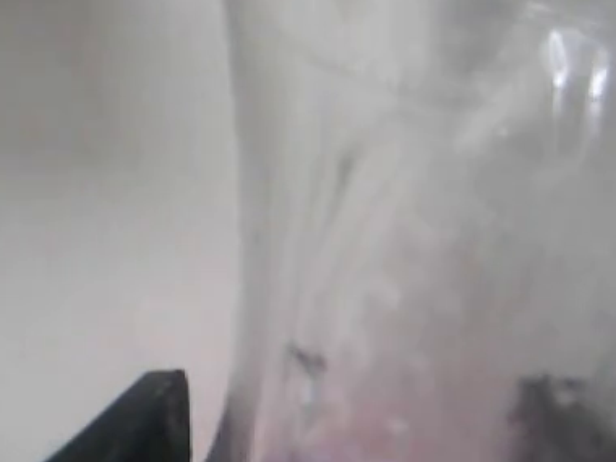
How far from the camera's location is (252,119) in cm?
13.5

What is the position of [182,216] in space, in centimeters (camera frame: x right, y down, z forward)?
(-2.2, -0.3, 14.3)

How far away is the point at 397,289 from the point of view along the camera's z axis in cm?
14.4

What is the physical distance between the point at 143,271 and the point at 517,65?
7.6cm

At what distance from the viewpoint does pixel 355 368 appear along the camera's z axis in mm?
149

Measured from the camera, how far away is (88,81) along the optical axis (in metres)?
0.135

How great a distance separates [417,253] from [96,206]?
5.8 centimetres

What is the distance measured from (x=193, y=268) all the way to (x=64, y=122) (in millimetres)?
34

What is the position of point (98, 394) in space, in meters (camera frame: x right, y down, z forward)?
(-0.041, 0.032, 0.162)

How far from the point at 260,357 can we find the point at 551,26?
0.260ft

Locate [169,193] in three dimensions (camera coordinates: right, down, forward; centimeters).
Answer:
(-2.4, -0.7, 14.2)

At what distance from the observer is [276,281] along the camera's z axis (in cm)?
14.6

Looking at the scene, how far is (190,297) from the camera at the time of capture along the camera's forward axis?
5.89 inches

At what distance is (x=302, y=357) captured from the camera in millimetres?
150

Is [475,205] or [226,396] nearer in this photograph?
[475,205]

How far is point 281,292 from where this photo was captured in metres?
0.147

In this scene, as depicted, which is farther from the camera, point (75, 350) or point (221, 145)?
point (75, 350)

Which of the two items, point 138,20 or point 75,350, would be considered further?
point 75,350

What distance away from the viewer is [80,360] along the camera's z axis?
0.159 meters

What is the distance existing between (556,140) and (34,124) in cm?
8.8

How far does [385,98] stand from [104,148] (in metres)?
0.049
